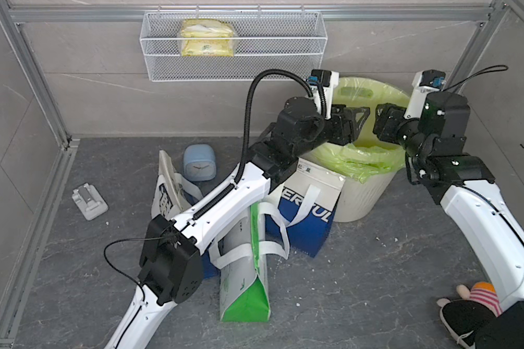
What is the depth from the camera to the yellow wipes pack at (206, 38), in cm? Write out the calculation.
Opposite edges: (181, 38), (232, 38)
Actual size ≈ 12.1 cm
Size in pixels = 232 − 181 = 51 px
Focal length ≈ 380 px
Depth = focal length × actual size ÷ size in pixels = 380 × 12.1 ÷ 51 = 90.2 cm
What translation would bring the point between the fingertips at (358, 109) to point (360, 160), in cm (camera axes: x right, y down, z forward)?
0.4, 10.7, 0.0
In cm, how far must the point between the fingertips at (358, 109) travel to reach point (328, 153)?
11.1
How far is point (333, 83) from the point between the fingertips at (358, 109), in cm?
11.4
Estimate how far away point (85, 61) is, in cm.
106.0
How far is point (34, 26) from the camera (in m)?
0.979
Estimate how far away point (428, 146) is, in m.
0.618
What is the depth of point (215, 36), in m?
0.893
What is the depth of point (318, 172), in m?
0.805
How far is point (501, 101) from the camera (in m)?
0.954
